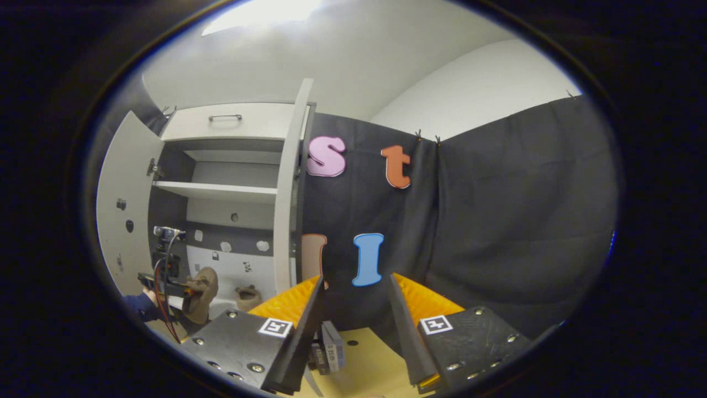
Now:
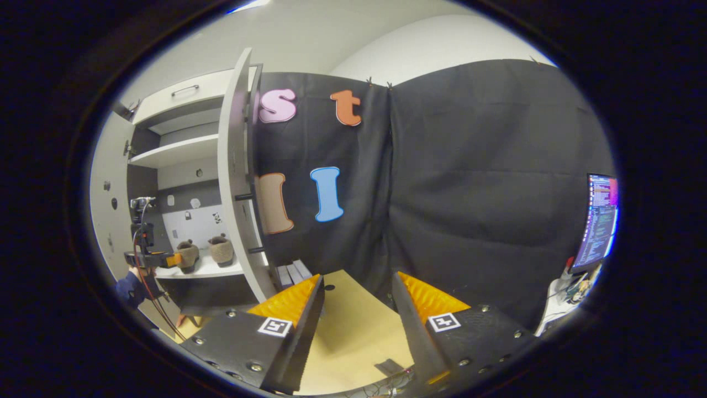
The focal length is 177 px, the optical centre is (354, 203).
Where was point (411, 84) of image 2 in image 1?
[461, 139]
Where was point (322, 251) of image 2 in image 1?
[354, 314]
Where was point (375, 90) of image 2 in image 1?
[424, 146]
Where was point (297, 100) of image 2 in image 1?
[347, 153]
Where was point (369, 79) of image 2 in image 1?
[418, 132]
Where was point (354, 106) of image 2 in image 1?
[404, 165]
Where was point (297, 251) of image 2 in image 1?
[329, 312]
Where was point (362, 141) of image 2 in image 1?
[409, 206]
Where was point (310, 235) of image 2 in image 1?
[344, 298]
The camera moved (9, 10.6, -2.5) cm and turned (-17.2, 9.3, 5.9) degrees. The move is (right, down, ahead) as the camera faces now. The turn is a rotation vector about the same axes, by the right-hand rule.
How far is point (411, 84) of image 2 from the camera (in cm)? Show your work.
Match in image 1: (461, 139)
Lens distortion: too large to triangulate
Depth by eye ≈ 79.8 cm
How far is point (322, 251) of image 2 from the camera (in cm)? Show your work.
Match in image 1: (354, 314)
Lens distortion: too large to triangulate
Depth by eye ≈ 100.4 cm
